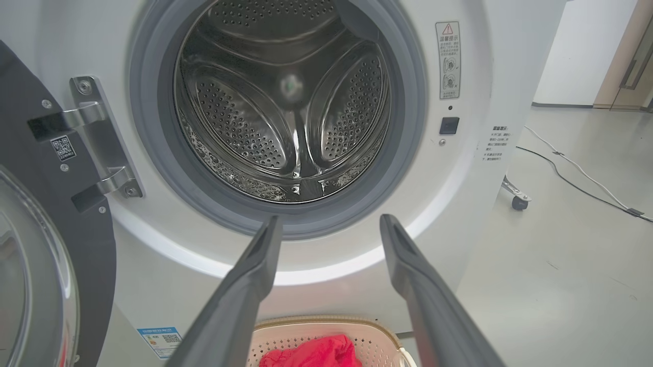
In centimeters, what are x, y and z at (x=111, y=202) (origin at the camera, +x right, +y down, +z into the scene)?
(-26.5, 0.8, 29.9)

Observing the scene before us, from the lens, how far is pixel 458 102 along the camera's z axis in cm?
29.8

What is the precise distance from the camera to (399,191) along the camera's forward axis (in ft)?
1.169

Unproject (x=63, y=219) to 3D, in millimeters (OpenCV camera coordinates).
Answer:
(-242, 22, 217)

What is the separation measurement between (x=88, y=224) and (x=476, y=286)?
35.06 inches

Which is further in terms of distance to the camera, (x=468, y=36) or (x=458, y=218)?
(x=458, y=218)

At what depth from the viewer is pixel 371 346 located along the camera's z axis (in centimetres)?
44.0

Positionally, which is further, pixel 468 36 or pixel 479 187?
pixel 479 187

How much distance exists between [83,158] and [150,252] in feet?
0.499

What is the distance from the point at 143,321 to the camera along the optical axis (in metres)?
0.413

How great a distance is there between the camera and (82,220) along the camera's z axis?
0.236 meters

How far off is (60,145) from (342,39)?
1.616ft

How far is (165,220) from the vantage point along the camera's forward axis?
33.1cm

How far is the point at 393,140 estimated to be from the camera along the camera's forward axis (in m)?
0.319

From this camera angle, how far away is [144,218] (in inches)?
12.65

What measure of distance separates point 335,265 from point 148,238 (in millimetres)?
266

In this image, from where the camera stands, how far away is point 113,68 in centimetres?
23.5

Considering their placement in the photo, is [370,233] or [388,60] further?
[370,233]

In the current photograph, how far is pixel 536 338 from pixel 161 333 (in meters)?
0.866

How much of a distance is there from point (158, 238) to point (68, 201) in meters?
0.119

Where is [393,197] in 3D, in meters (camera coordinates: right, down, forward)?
(0.094, 0.002, 0.360)
